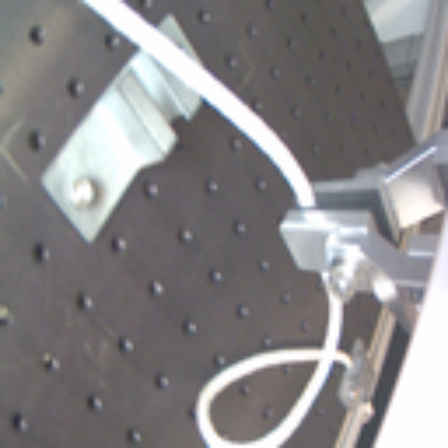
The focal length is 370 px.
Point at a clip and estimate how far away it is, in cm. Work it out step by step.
Pixel: (110, 131)
Endpoints: (85, 119), (146, 171)
Span in the image = sqrt((146 - 85)**2 + (171 - 119)**2) = 80 px
Real span ~ 3.2 cm
Depth = focal length * real span / span in the image = 370 * 3.2 / 80 = 14.8 cm
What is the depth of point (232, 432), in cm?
19.9
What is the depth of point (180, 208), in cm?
18.0
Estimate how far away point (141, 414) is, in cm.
16.6
